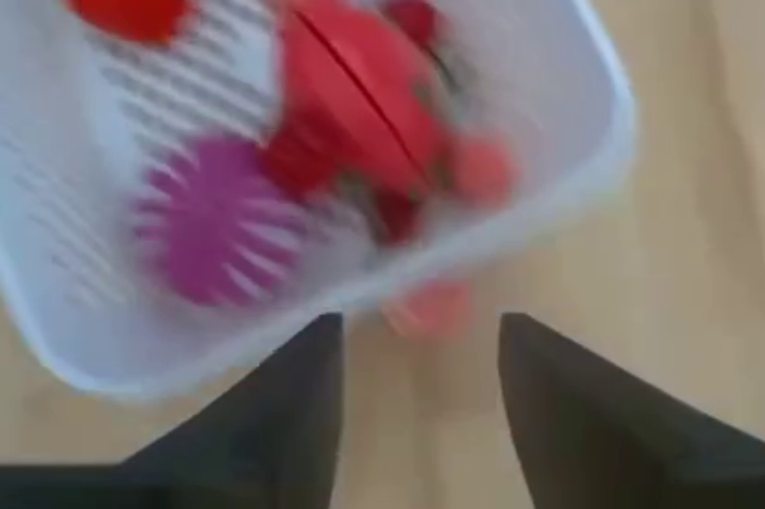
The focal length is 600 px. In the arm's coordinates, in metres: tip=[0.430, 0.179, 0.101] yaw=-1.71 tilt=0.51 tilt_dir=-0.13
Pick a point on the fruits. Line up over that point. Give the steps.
Fruits: at (351, 99)
Going straight down, the gripper lands at: (405, 325)
Error right in the image ≈ -0.017 m
Error up in the image ≈ 0.066 m
Image right, in the arm's axes = (cos(yaw), sin(yaw)) = (cos(-1.71), sin(-1.71)) = (-0.139, -0.990)
Image up, in the arm's axes = (-sin(yaw), cos(yaw)) = (0.990, -0.139)
Move = error right * image right + error up * image up = -0.017 * (-0.139, -0.990) + 0.066 * (0.990, -0.139) = (0.068, 0.008) m
New position = tip + move = (0.430, 0.179) + (0.068, 0.008) = (0.498, 0.187) m
Distance to move = sqrt(0.068^2 + 0.008^2) = 0.068 m
Lined up before the move (within 0.02 m)? 0.068 >= 0.02, so no
